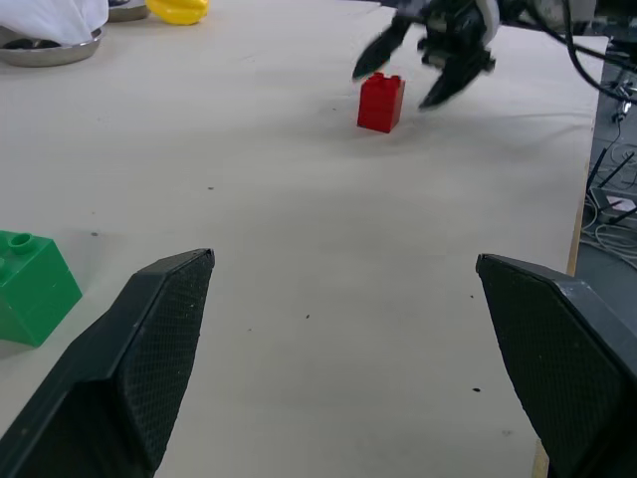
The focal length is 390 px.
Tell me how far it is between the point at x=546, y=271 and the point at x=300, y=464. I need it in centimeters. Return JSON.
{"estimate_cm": 10.6}

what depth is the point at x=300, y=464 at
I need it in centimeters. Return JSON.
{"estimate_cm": 13.8}

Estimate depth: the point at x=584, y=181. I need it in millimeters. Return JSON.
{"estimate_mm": 301}

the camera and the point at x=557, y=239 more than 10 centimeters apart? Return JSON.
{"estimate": true}

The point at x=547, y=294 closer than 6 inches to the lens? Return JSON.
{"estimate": true}

